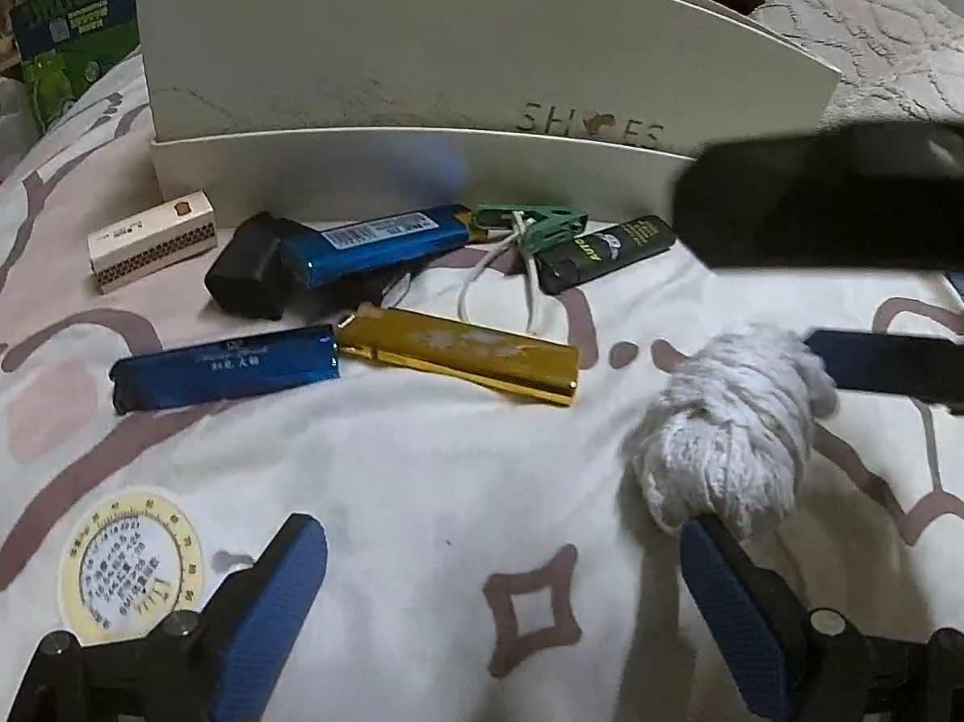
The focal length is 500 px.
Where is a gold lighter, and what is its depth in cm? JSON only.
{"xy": [510, 362], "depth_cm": 15.0}
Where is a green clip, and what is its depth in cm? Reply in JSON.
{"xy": [555, 224], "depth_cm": 19.0}
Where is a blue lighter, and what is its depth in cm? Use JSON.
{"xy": [245, 366], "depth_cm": 13.8}
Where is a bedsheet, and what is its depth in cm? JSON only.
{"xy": [501, 632], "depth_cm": 10.8}
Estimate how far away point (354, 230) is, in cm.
16.5
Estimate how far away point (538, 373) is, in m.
0.149
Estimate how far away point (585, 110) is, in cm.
17.7
